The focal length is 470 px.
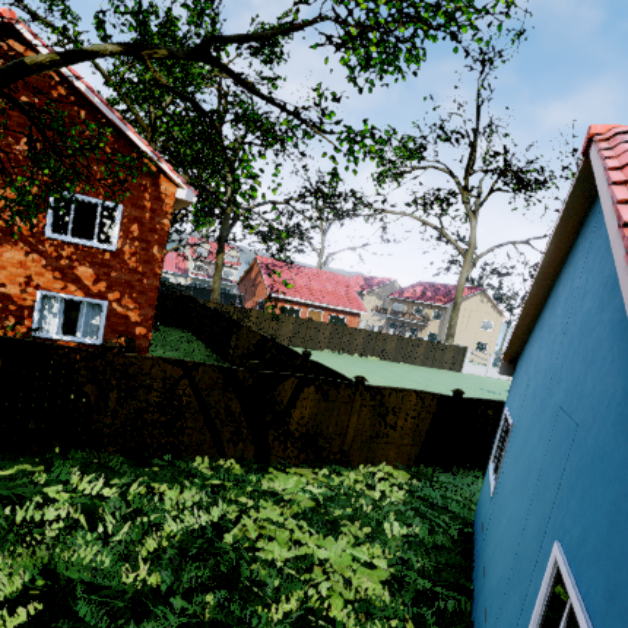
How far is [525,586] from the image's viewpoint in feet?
14.7

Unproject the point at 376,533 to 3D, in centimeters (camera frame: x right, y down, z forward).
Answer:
(123, 448, 927)

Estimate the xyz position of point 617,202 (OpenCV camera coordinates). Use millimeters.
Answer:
(2174, -786, 3662)

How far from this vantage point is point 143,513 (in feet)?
26.4

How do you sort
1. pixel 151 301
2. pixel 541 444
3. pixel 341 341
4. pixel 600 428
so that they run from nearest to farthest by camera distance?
pixel 600 428 → pixel 541 444 → pixel 151 301 → pixel 341 341

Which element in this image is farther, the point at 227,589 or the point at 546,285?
the point at 546,285

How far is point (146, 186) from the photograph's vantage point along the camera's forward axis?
14508 mm

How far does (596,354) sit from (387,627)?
4.64 metres

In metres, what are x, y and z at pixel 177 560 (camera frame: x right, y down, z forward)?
(-2.16, 3.89, 6.91)

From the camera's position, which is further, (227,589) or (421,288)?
(421,288)

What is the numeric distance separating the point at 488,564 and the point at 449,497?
5.27m

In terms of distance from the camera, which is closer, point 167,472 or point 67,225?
point 167,472

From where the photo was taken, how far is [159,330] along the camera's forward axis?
29906 millimetres

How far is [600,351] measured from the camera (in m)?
4.20

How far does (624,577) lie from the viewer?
249cm

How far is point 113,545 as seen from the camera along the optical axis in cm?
648

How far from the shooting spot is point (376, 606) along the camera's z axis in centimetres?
669

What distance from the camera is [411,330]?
6904 centimetres

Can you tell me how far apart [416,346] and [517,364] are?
3242 cm

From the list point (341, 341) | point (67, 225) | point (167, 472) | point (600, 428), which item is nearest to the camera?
point (600, 428)

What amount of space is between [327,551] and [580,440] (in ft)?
18.6

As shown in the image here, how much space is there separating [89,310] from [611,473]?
14420 millimetres

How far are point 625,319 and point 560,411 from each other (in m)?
1.69
